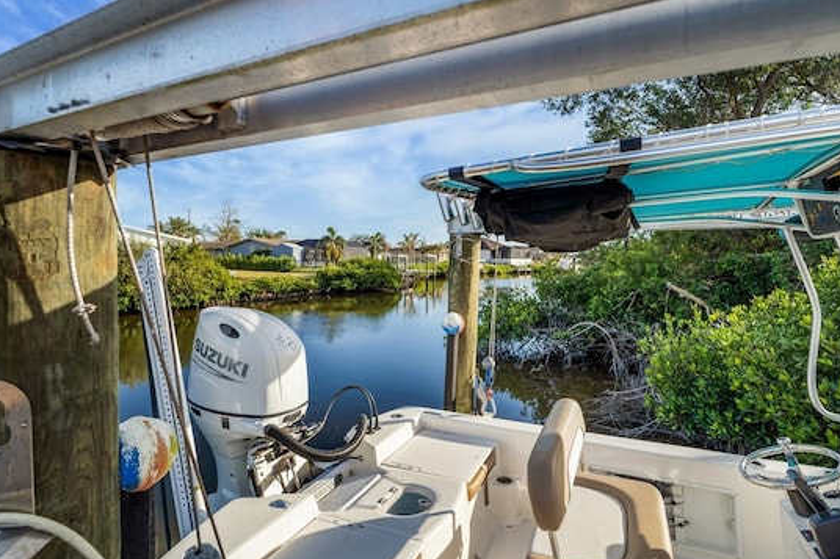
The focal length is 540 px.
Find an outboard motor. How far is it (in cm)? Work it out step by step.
Position in the image: (243, 387)
Edges: (231, 498), (251, 310)
Size in the image = sqrt((251 - 231)**2 + (498 - 310)**2) = 189 px
Real size ~ 90.2 cm
Depth = focal length * real size / size in the image = 540 * 90.2 / 189 = 257.7 cm
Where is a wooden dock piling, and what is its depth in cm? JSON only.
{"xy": [49, 339], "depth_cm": 124.1}
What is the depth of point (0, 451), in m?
1.135
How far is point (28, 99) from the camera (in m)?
1.166
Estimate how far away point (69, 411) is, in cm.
126.3
